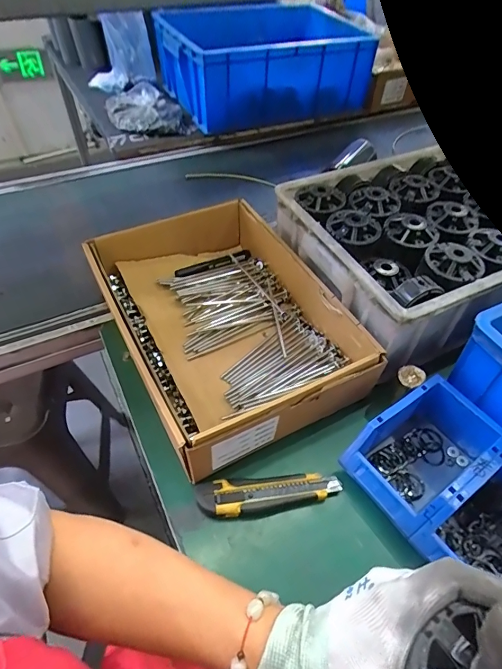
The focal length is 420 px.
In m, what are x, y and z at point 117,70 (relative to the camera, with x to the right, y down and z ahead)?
(-0.381, -0.756, 1.228)

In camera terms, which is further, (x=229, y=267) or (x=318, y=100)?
(x=318, y=100)

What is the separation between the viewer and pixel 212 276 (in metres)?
0.653

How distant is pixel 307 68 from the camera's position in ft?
3.361

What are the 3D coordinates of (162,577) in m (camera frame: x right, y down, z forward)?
(-0.059, 0.162, 0.275)

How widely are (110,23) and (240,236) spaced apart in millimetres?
712

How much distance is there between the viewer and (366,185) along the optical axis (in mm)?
624

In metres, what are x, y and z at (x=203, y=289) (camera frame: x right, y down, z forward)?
(-0.071, -0.066, 0.627)

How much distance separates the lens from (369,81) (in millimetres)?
1117

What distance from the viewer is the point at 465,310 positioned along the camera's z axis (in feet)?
1.755

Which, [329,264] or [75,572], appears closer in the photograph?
[75,572]

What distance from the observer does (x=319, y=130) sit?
1.205 meters

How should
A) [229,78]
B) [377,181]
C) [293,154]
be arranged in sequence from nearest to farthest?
[377,181] → [229,78] → [293,154]

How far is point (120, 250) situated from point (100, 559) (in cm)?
46.1

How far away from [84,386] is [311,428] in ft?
2.915

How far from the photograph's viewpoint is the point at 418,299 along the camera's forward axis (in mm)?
470

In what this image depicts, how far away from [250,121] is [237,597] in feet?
3.527

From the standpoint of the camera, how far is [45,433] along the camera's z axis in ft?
2.813

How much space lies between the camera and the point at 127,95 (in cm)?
117.6

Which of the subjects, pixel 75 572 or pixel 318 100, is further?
pixel 318 100

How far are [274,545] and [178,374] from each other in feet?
0.751

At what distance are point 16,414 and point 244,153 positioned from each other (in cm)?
85.8

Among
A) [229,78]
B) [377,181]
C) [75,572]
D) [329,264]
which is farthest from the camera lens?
[229,78]
